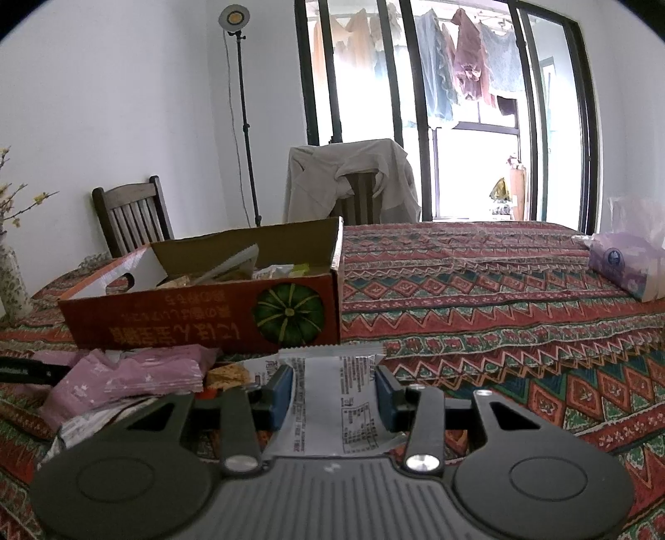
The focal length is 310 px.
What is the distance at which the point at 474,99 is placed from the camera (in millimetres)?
2524

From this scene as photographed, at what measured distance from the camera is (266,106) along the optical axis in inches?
65.05

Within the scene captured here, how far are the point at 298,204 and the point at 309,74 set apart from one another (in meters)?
1.18

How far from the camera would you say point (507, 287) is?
333mm

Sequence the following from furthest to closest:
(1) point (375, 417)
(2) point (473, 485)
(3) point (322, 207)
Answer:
(3) point (322, 207)
(1) point (375, 417)
(2) point (473, 485)

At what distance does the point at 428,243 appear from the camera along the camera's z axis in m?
0.52

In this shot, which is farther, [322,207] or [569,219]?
[569,219]

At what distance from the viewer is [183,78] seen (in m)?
1.22

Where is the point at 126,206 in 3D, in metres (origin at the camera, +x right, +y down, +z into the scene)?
(-0.751, -0.340, 0.901)

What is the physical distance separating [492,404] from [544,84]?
2.74m

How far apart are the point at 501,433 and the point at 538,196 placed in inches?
98.53

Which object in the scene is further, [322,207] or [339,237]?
[322,207]

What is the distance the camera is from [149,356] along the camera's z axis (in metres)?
0.20

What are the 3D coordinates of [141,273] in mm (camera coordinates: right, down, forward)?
(-301, -43, 418)

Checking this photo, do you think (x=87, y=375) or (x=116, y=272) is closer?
(x=87, y=375)

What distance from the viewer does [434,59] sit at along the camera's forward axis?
1.85 meters

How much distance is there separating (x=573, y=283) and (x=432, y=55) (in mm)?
2521

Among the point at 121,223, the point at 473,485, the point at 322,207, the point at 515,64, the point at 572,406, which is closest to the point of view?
the point at 473,485

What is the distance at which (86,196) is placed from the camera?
72.2 centimetres

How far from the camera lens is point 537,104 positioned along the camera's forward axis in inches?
61.20

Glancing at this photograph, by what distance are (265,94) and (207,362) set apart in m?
1.97

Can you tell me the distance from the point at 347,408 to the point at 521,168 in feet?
13.50

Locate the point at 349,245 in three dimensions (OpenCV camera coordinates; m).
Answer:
(0.029, -0.098, 0.547)
